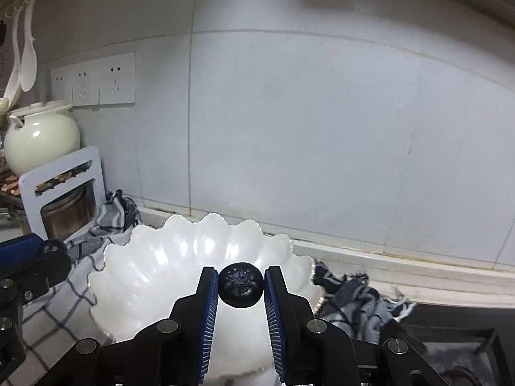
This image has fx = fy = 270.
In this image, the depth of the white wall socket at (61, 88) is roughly 457 mm.
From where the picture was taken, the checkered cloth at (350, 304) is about 330 mm away.
